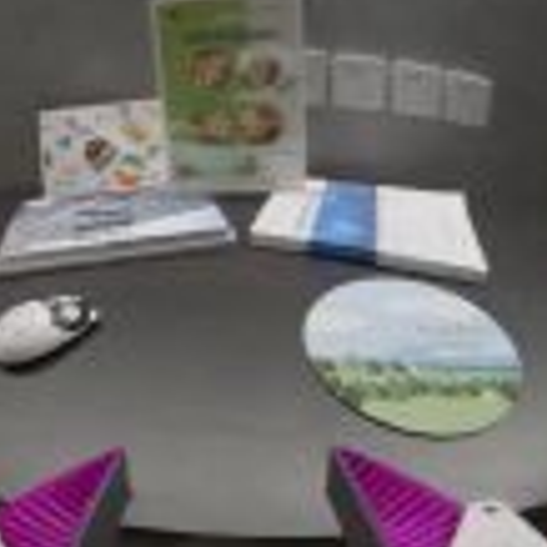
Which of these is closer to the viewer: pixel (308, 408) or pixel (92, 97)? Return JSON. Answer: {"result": "pixel (308, 408)"}
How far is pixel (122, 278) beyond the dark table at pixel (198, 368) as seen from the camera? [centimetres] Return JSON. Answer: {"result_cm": 11.7}
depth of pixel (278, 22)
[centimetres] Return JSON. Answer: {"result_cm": 55.1}
